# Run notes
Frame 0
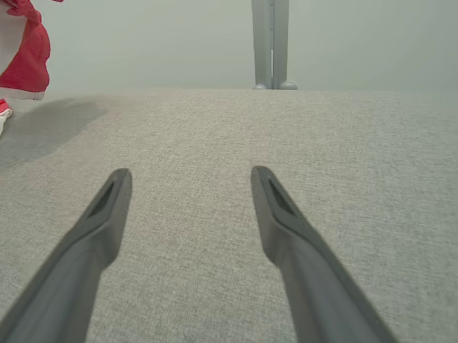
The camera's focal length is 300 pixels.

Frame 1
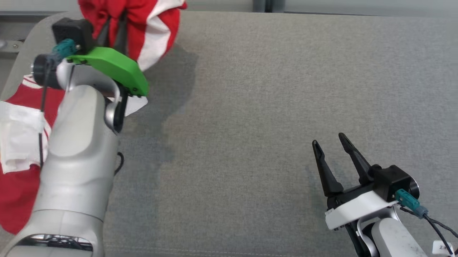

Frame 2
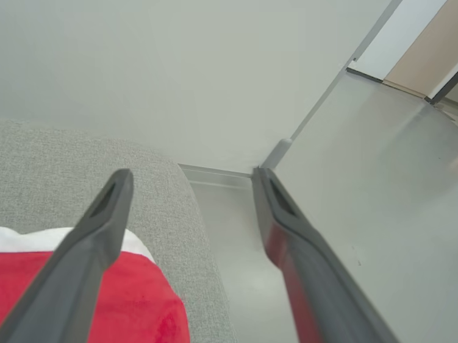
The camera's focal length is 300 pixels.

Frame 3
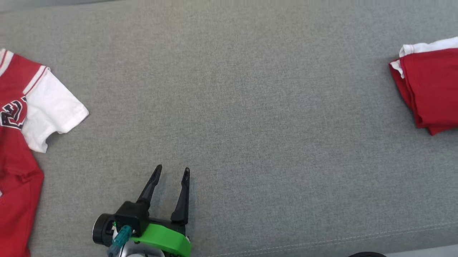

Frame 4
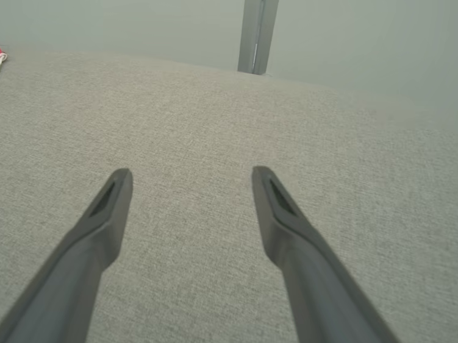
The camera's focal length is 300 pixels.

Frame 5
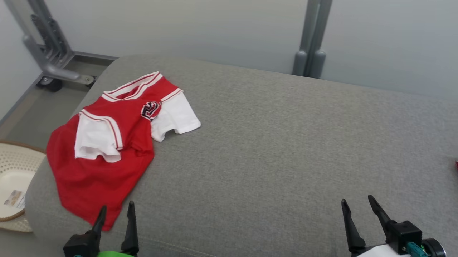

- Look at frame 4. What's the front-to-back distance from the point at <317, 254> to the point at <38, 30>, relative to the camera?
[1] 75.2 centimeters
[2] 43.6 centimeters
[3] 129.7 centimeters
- 1
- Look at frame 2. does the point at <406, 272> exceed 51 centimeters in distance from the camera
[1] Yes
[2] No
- 1
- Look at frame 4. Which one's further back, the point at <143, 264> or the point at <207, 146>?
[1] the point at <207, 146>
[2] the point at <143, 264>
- 1
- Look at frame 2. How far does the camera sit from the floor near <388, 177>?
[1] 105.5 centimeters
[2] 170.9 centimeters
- 2
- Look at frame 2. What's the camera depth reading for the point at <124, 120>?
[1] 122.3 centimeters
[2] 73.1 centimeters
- 2
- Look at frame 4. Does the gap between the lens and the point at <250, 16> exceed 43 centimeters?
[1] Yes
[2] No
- 1
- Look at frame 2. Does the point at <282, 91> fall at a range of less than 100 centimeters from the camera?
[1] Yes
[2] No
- 1
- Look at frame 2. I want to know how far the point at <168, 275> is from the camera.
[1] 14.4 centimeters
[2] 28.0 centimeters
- 2
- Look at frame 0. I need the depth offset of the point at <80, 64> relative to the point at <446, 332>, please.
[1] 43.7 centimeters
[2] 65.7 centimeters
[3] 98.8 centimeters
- 2
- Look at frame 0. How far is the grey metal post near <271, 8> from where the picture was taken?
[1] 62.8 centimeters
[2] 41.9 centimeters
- 1
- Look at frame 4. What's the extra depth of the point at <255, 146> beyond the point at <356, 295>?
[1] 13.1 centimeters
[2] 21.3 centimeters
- 2
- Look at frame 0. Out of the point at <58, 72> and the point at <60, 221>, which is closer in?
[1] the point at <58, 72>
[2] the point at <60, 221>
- 2
